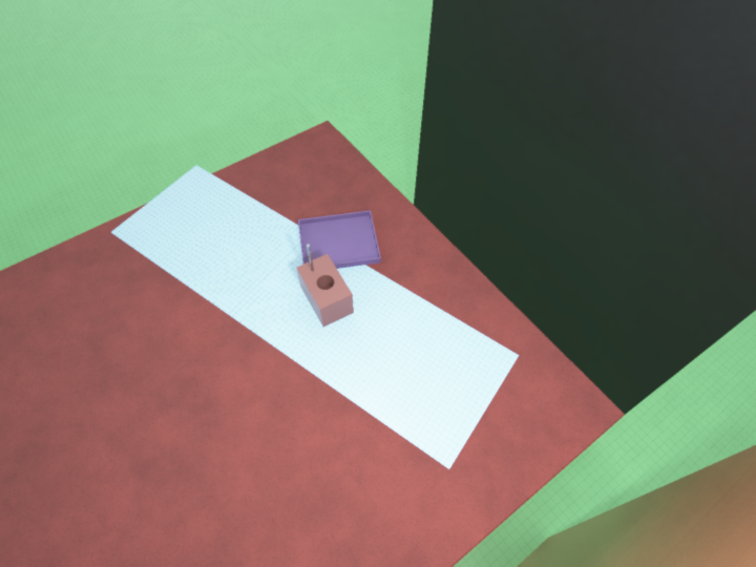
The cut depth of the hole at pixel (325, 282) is 0.030 m.
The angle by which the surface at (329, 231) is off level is 0 deg.
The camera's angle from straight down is 33 deg.
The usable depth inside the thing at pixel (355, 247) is 0.010 m.
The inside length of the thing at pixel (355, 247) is 0.124 m.
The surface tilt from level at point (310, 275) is 2 deg.
